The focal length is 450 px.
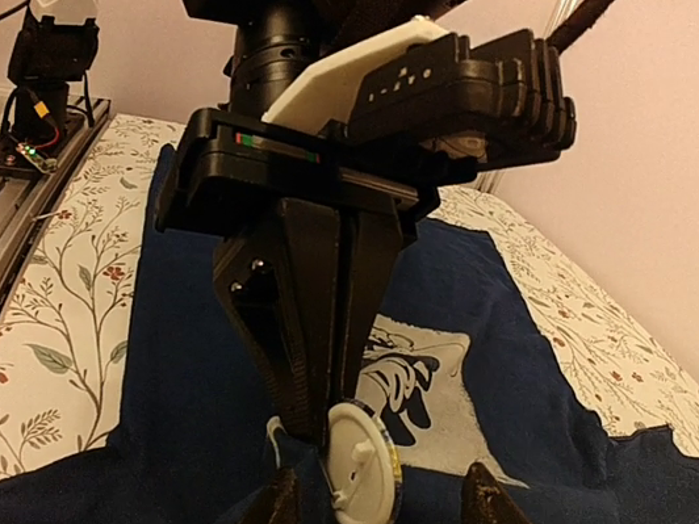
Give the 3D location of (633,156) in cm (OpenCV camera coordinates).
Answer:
(44.2, -16.4, 58.7)

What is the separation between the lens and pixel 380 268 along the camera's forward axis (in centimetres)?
14.6

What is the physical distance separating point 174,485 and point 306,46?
0.201 meters

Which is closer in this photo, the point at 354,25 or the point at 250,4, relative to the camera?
the point at 354,25

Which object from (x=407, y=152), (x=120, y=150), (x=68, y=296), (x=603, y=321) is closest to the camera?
(x=407, y=152)

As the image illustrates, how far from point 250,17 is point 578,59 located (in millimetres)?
732

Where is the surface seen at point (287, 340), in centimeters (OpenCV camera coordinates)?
(-2.0, 2.5, 14.0)

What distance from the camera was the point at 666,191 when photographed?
0.531 metres

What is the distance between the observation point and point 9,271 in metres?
0.248

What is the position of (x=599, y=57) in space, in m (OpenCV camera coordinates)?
(0.439, -0.364, 0.649)

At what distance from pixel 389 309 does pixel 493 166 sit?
264mm

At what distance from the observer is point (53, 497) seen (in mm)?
145

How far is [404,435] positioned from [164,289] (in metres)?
0.185

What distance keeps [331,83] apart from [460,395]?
9.56 inches

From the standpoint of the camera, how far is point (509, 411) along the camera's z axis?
0.296 m

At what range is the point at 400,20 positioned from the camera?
15.9cm

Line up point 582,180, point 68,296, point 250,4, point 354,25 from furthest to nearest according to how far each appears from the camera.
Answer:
point 582,180
point 68,296
point 250,4
point 354,25

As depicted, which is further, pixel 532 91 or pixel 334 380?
pixel 334 380

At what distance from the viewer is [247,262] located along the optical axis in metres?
0.150

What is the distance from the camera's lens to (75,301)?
25.3 centimetres

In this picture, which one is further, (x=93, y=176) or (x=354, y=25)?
(x=93, y=176)

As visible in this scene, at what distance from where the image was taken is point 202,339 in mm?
266

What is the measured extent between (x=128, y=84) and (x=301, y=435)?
66.0 centimetres
